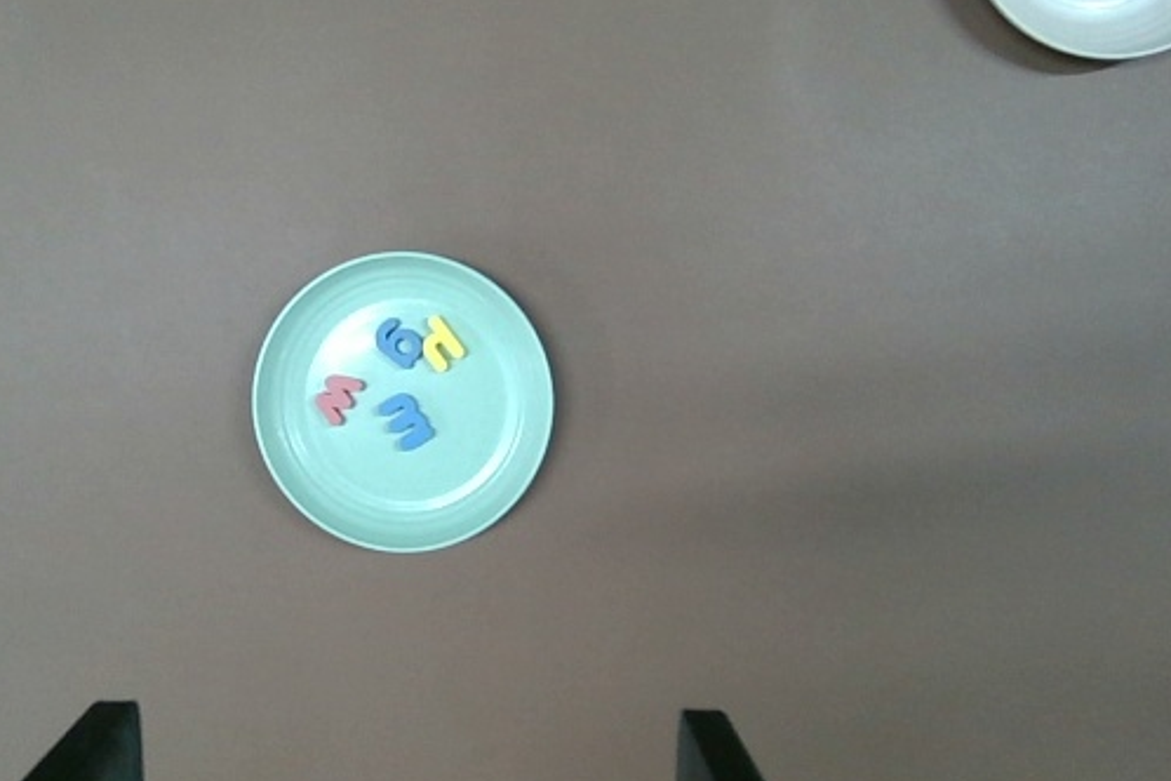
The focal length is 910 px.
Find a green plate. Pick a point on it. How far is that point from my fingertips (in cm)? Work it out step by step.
Where the fingertips would meet: pixel (411, 754), depth ≈ 16.4 cm
Green plate: pixel (410, 459), depth ≈ 62.6 cm
Ahead = object depth - fingertip depth = 62.6 - 16.4 = 46.2 cm
Right of the fingertips ≈ -2.9 cm
Down from the fingertips ≈ -2.8 cm
Distance = √(ahead² + right² + down²) = √(46.2² + (-2.9)² + (-2.8)²) = 46.4 cm
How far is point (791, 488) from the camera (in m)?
0.629
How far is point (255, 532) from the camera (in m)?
0.640
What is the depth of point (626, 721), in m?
0.646
